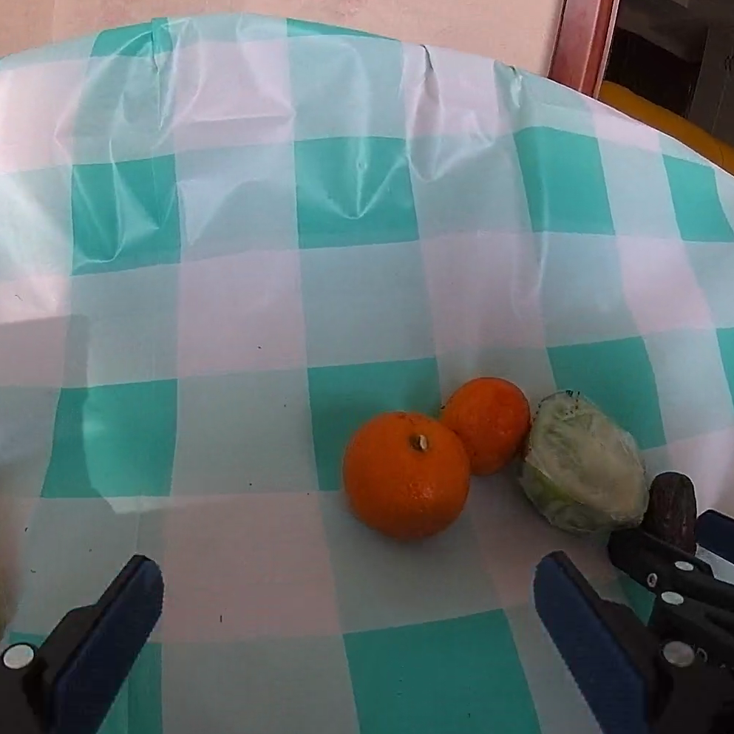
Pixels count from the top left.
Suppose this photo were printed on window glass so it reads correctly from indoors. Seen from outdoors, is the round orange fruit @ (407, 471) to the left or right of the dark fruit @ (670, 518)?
Right
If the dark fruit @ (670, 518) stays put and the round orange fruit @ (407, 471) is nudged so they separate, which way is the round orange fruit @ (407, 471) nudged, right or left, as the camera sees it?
Left
